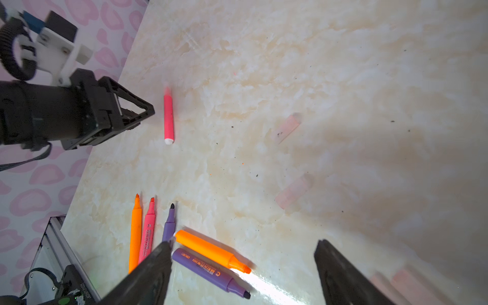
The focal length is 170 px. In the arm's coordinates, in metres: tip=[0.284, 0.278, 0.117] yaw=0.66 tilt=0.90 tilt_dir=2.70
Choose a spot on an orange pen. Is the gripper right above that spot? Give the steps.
Orange pen: pixel (208, 249)
Spot straight below the gripper: (291, 230)
Gap right in the image ≈ -0.103 m
Gap up in the image ≈ -0.024 m
Image right, in the arm's axes = (cos(yaw), sin(yaw)) = (cos(0.66), sin(0.66)) = (0.790, 0.613)
Image up, in the arm's axes = (-sin(yaw), cos(yaw)) = (-0.613, 0.790)
Move = gap right × image right + gap up × image up = -0.103 × (0.790, 0.613) + (-0.024) × (-0.613, 0.790) = (-0.067, -0.082) m
Goal = tip + move = (0.284, 0.278) + (-0.067, -0.082) = (0.217, 0.196) m
Distance to move = √((-0.067)² + (-0.082)²) = 0.106 m
Lined up (within 0.02 m)? 0.106 ≥ 0.02, so no
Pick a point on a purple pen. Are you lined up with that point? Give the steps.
Purple pen: pixel (206, 272)
Spot straight below the gripper: (291, 230)
Gap right in the image ≈ -0.105 m
Gap up in the image ≈ -0.047 m
Image right, in the arm's axes = (cos(yaw), sin(yaw)) = (cos(0.66), sin(0.66)) = (0.790, 0.613)
Image up, in the arm's axes = (-sin(yaw), cos(yaw)) = (-0.613, 0.790)
Move = gap right × image right + gap up × image up = -0.105 × (0.790, 0.613) + (-0.047) × (-0.613, 0.790) = (-0.054, -0.101) m
Goal = tip + move = (0.284, 0.278) + (-0.054, -0.101) = (0.230, 0.177) m
Distance to move = √((-0.054)² + (-0.101)²) = 0.115 m
Lined up (within 0.02 m)? 0.115 ≥ 0.02, so no
